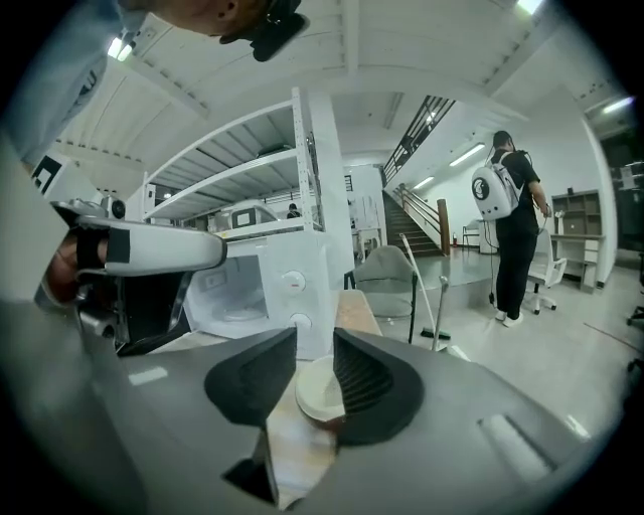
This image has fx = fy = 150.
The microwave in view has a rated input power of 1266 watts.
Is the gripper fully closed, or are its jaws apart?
Its jaws are apart.
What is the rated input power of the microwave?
1266 watts
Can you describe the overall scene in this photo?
This is a wide, fisheye view of a bright indoor space with white walls, metal shelving, a white microwave with its door open and a staircase in the back. Two dark gripper jaws are in the foreground with a pale, round object between them. A person in dark clothes with a white backpack stands on the right, and part of another person's head shows at the top.
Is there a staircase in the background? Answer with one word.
Yes
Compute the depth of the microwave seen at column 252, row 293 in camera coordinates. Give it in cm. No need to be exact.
59 centimetres
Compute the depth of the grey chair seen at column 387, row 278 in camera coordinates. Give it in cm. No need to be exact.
114 centimetres
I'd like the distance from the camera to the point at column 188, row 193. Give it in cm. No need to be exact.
94 centimetres
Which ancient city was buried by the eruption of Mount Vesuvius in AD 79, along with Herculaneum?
Pompeii was buried by the eruption of Mount Vesuvius in AD 79.
